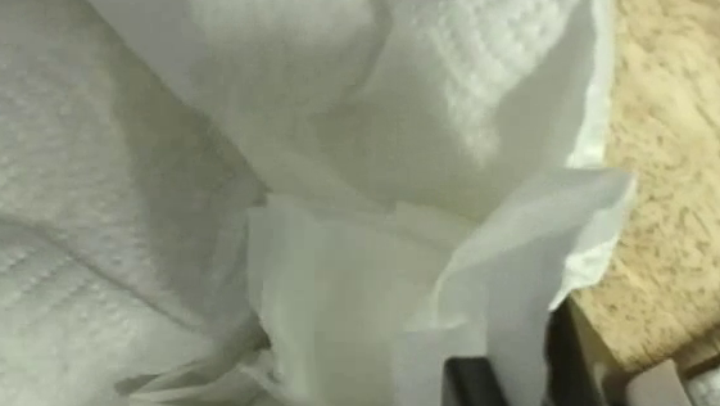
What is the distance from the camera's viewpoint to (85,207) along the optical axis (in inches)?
9.10

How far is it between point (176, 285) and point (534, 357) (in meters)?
0.114

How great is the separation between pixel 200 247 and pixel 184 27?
5.6 centimetres

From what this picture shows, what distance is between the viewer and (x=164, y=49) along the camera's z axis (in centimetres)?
21.7

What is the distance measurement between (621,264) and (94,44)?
17.0 cm

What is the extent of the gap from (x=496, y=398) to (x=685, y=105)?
0.157 m

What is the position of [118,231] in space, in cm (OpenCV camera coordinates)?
(-6.1, 0.7, 23.4)

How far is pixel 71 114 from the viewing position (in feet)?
0.746

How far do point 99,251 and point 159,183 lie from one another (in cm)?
2.3

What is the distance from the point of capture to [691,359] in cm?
31.4

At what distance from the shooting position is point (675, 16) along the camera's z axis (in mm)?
265

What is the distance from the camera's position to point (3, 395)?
230 mm

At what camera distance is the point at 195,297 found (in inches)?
9.42

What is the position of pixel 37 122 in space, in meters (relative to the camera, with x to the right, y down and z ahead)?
(-0.077, -0.019, 0.225)

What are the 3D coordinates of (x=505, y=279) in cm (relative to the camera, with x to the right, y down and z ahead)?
(2.4, 1.3, 16.1)

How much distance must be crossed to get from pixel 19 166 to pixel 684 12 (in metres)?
0.179

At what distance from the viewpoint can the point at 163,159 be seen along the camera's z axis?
0.235 m

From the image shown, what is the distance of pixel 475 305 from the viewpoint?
16.4 cm
